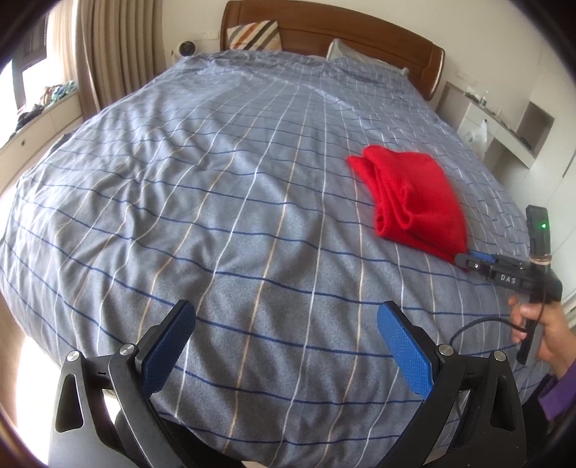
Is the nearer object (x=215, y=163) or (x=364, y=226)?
(x=364, y=226)

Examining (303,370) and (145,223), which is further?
(145,223)

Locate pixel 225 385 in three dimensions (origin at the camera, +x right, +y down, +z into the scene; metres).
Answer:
(-0.047, 0.116, 0.144)

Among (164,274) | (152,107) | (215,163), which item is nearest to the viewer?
(164,274)

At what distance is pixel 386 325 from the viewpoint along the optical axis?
0.094m

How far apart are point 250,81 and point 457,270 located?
816 millimetres

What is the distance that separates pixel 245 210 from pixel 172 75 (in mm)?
974

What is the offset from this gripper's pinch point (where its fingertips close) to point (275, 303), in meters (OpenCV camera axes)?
(-0.008, 0.020, 0.054)

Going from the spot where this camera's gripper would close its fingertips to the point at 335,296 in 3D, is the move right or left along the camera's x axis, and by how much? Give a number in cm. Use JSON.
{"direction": "right", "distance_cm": 4.7}

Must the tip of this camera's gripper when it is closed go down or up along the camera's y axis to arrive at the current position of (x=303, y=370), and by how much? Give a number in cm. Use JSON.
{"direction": "down", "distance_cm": 7.3}

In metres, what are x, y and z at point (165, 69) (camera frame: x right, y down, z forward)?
(-1.169, -1.660, 1.459)

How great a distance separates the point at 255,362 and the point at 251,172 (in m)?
0.234

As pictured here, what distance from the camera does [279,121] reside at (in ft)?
1.341

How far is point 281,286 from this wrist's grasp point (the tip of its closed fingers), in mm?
65

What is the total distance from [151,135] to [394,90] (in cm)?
130.1

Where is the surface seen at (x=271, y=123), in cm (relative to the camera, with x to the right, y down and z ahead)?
(-2.6, -23.1, 40.1)

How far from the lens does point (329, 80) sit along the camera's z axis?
0.863 m

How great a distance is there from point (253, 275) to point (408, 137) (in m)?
0.573

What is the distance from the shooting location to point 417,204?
26.1 centimetres

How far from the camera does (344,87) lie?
0.824 metres

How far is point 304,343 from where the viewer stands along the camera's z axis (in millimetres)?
170

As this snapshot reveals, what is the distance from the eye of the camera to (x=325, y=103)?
57.3cm

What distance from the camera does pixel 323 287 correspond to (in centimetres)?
20.3

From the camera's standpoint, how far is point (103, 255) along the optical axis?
0.178m

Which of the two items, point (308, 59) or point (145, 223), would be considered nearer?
point (145, 223)

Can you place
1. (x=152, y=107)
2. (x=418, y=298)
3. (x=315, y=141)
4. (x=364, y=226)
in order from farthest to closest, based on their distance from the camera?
(x=152, y=107) → (x=315, y=141) → (x=364, y=226) → (x=418, y=298)
